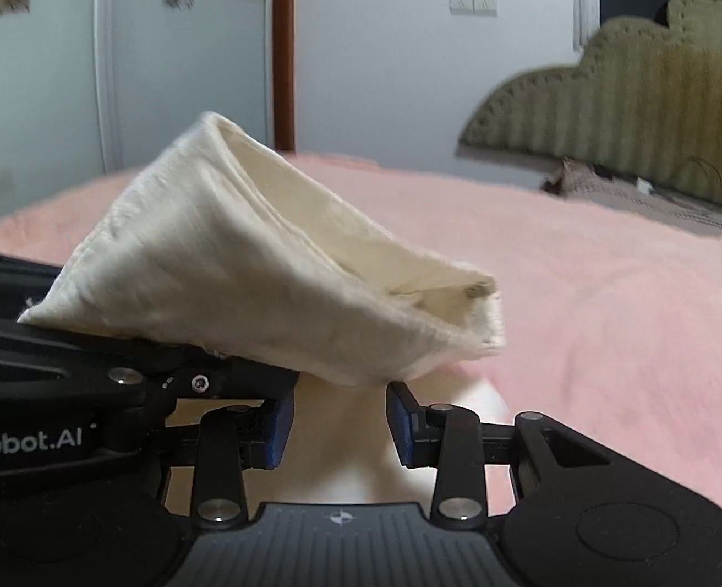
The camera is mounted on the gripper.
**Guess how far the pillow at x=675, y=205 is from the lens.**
approx. 873mm

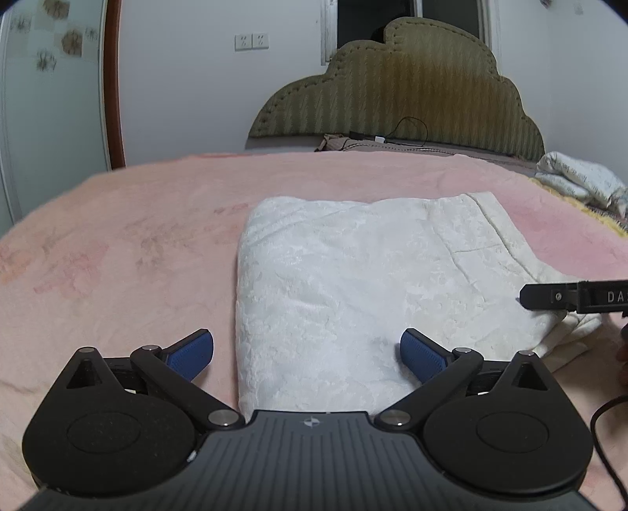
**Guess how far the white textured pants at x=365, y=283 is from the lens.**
approx. 180mm

